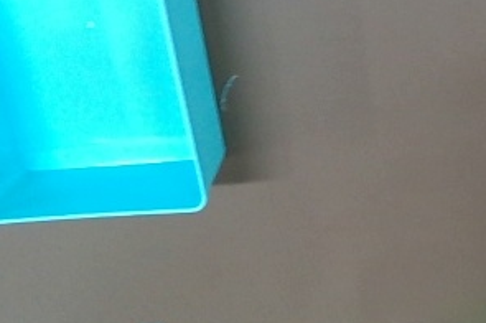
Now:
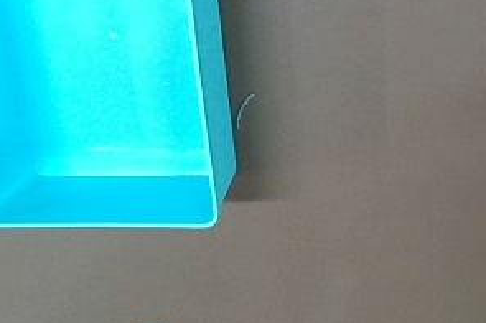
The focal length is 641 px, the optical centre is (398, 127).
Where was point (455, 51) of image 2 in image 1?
[435, 18]
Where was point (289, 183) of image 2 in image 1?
[278, 163]
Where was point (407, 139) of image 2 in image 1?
[394, 110]
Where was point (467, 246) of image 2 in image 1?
[461, 215]
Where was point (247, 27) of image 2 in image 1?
[224, 7]
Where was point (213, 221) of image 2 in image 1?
[202, 205]
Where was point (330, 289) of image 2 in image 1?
[328, 266]
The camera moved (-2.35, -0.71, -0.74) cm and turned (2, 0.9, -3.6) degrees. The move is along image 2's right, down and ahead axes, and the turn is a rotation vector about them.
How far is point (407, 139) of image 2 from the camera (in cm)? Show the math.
Same point in image 1: (394, 110)
Lens distortion: small
Corrected for the turn = (394, 110) rotated by (-2, -0.9, 3.6) degrees = (384, 132)
Disparity in x = 384 - 407 = -23 px
Pixels from centre = 384 - 398 = -14 px
Depth = (focal length · move right - pixels from centre · move ahead) / disparity = (641 · (-2.35) - (-14) · (-0.74)) / (-23) = (-1506.35 - 10.36) / (-23) = -1516.71 / (-23) = 65.9 cm
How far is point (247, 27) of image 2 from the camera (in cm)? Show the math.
Same point in image 1: (224, 7)
Lens distortion: small
Corrected for the turn = (224, 7) rotated by (-2, -0.9, 3.6) degrees = (221, 19)
Disparity in x = 221 - 247 = -26 px
Pixels from centre = 221 - 398 = -177 px
Depth = (focal length · move right - pixels from centre · move ahead) / disparity = (641 · (-2.35) - (-177) · (-0.74)) / (-26) = (-1506.35 - 130.98) / (-26) = -1637.33 / (-26) = 63.0 cm
